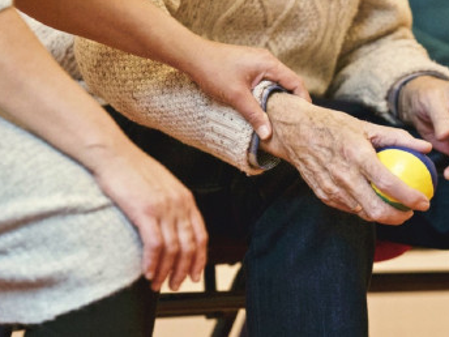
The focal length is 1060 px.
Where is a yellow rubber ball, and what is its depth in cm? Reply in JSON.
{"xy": [409, 171], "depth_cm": 94.9}
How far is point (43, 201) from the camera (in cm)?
79.6
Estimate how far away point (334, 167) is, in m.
0.963
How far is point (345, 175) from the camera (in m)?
0.956
